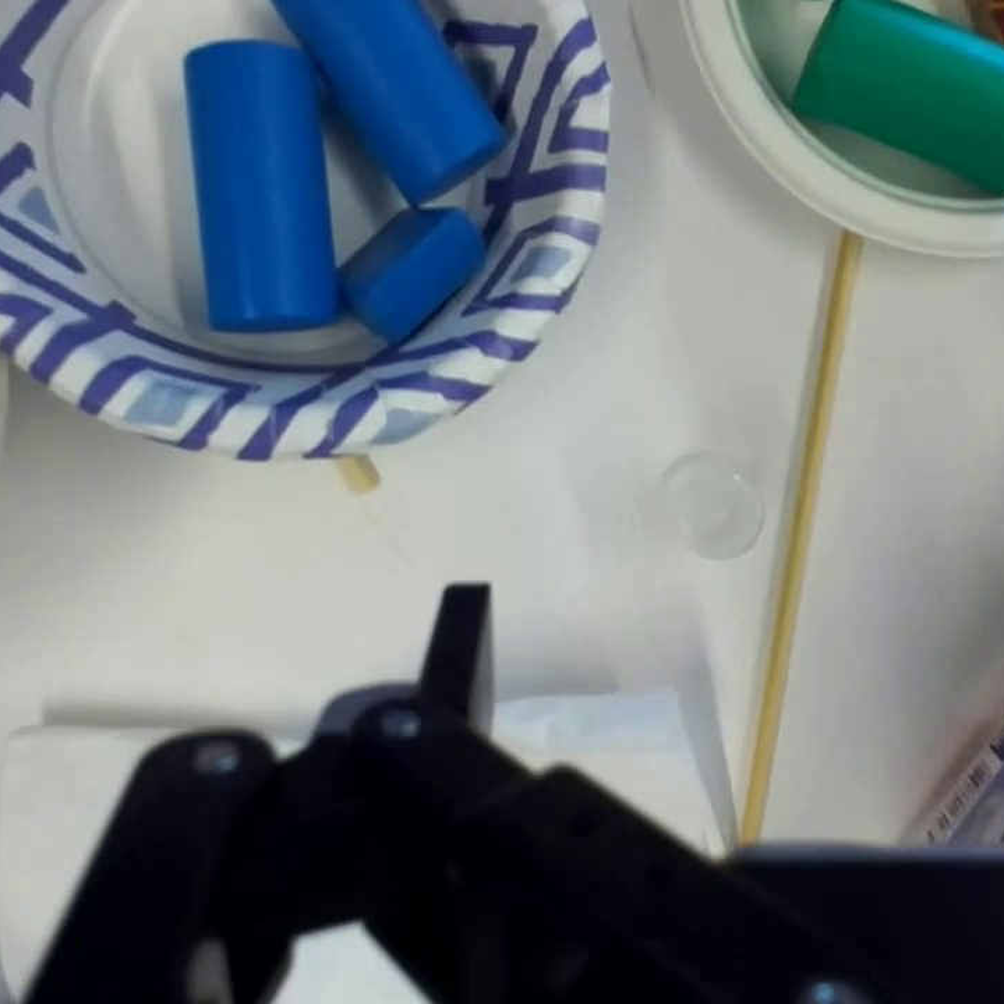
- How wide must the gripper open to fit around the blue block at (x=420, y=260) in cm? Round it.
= 3
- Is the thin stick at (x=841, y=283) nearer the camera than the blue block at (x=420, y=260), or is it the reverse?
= blue block
